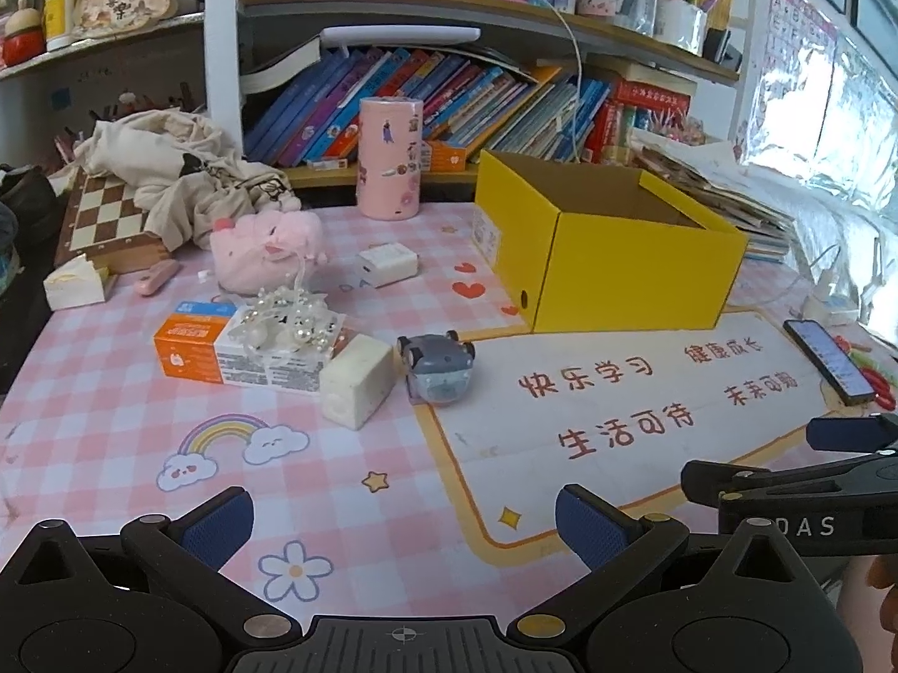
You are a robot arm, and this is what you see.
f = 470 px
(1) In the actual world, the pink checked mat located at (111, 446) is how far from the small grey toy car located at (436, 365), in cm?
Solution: Around 23.8 cm, point to point.
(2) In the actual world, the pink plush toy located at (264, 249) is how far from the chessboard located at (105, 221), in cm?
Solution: Around 29.9 cm, point to point.
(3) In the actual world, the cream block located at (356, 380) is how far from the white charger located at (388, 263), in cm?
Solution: Around 19.7 cm, point to point.
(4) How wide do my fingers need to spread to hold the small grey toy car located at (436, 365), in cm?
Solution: It measures about 4.4 cm.
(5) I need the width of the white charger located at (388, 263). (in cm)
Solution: About 5.8 cm.
